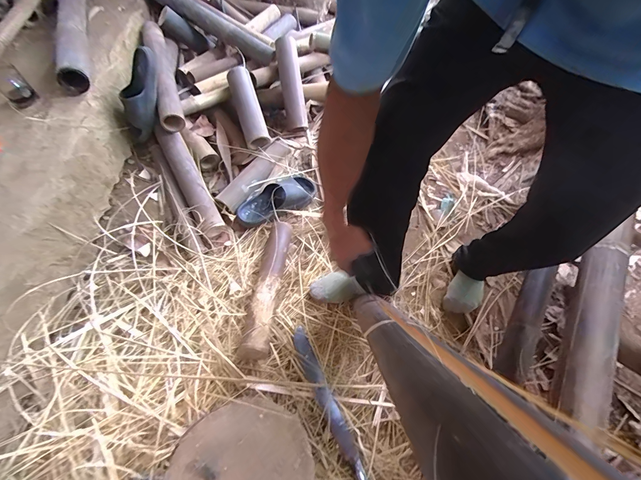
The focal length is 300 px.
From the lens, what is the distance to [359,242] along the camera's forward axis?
58.0cm

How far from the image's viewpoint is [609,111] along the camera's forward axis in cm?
42.4

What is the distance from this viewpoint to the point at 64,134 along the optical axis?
0.785m

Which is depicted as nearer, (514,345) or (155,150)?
(514,345)

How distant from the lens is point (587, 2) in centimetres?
35.6

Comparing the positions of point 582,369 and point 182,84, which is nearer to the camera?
point 582,369

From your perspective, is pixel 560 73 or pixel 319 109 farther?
pixel 319 109

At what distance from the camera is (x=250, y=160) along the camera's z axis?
3.430ft

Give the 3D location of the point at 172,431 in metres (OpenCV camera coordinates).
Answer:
(-0.312, 0.404, 0.640)

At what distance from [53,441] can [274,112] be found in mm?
1137

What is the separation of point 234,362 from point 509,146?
3.722ft

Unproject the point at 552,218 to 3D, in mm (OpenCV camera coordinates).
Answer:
(390, -35, 511)

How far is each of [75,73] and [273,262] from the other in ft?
2.399

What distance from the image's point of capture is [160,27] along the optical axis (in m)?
1.103

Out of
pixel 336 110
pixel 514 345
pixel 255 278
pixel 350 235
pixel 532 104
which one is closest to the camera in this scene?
pixel 336 110

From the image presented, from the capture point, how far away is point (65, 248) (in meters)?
0.745

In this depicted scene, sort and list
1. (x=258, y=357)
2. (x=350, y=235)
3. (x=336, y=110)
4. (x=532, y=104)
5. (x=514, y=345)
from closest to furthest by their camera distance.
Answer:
(x=336, y=110) → (x=350, y=235) → (x=514, y=345) → (x=258, y=357) → (x=532, y=104)

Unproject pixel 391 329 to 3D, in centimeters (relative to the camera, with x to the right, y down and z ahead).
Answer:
(8.3, 10.5, 35.6)

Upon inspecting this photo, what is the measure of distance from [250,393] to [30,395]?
1.430 feet

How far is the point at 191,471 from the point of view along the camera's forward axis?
0.493 m

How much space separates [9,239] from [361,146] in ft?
2.474

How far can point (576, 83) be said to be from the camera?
43.4cm

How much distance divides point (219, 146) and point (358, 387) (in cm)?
88.5
